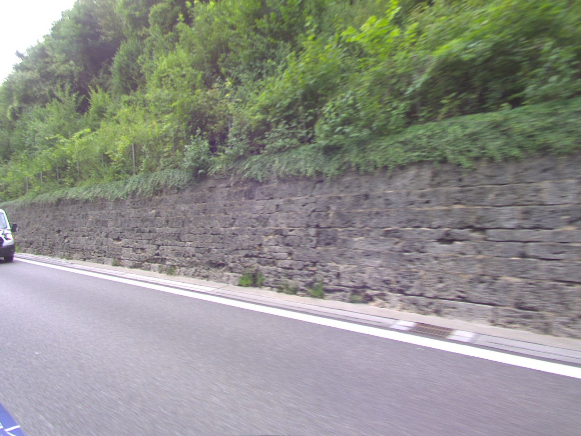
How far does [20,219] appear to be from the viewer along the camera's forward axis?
1956 cm

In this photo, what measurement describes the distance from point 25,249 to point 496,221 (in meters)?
20.6

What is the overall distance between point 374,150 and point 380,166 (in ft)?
0.99

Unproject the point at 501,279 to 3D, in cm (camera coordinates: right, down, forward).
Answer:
(278, 80, 496)

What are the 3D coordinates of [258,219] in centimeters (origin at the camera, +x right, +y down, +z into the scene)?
(-72, 4, 805)

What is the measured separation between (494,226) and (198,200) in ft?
22.7

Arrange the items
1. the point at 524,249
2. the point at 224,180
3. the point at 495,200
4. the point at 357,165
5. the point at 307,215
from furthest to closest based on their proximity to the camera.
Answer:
the point at 224,180 > the point at 307,215 > the point at 357,165 > the point at 495,200 > the point at 524,249

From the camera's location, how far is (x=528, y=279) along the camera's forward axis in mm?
4753

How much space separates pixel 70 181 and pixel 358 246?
50.4ft

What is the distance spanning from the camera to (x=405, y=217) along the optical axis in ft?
19.6

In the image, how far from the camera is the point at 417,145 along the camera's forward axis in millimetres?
6156

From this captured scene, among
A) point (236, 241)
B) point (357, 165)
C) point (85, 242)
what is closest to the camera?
point (357, 165)

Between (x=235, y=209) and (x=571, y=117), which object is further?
(x=235, y=209)

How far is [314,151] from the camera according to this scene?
7.45 m

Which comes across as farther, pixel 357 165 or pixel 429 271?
pixel 357 165

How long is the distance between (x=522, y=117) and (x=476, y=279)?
7.51 ft

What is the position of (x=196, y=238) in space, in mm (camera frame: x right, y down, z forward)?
(-2416, 518, 9167)

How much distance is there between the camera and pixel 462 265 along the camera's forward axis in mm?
5323

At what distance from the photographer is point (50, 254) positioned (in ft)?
50.5

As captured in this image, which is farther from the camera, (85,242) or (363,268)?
(85,242)

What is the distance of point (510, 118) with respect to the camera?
535 centimetres

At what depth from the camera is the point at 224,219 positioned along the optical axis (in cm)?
875

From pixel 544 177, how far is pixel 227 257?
6032 mm
